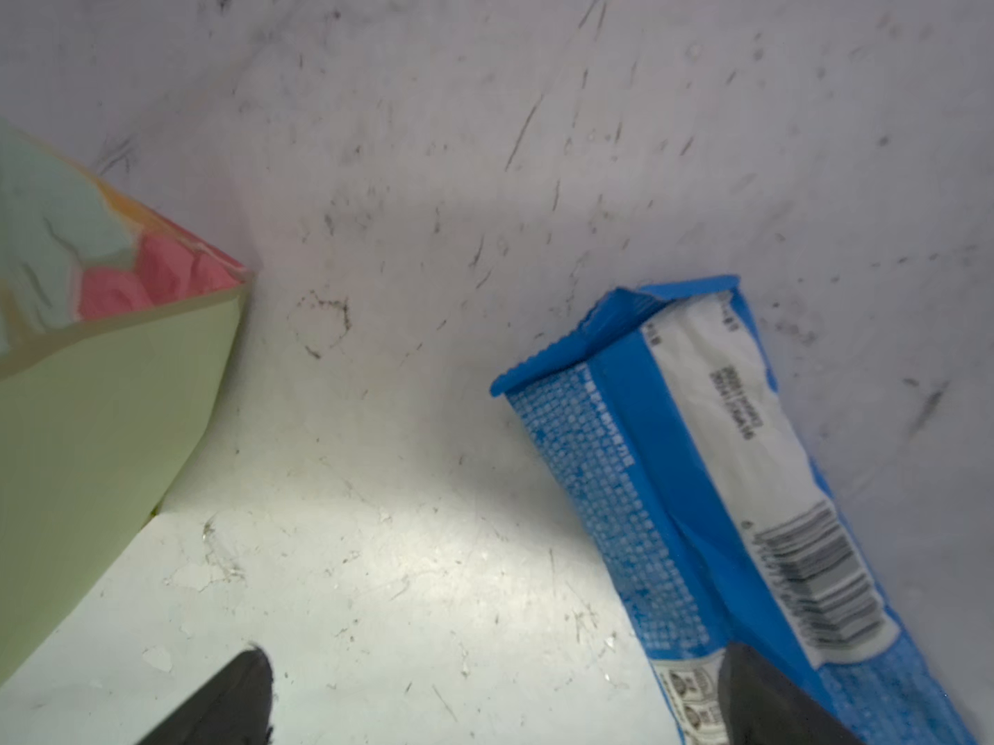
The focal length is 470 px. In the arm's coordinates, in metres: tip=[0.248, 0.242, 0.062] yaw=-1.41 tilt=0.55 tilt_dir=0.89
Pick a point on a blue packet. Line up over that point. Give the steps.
Blue packet: pixel (681, 462)
Going straight down, the gripper lands at: (543, 573)
Offset right in the image ≈ 0.036 m
Offset up in the image ≈ 0.037 m
Image right, in the arm's axes = (cos(yaw), sin(yaw)) = (cos(-1.41), sin(-1.41)) = (0.160, -0.987)
Image up, in the arm's axes = (-sin(yaw), cos(yaw)) = (0.987, 0.160)
Move = offset right · image right + offset up · image up = 0.036 · (0.160, -0.987) + 0.037 · (0.987, 0.160) = (0.042, -0.030) m
Goal = tip + move = (0.248, 0.242) + (0.042, -0.030) = (0.290, 0.212) m
Length of the move = √(0.042² + (-0.030)²) = 0.052 m
Lined up already (within 0.02 m)? 0.052 ≥ 0.02, so no
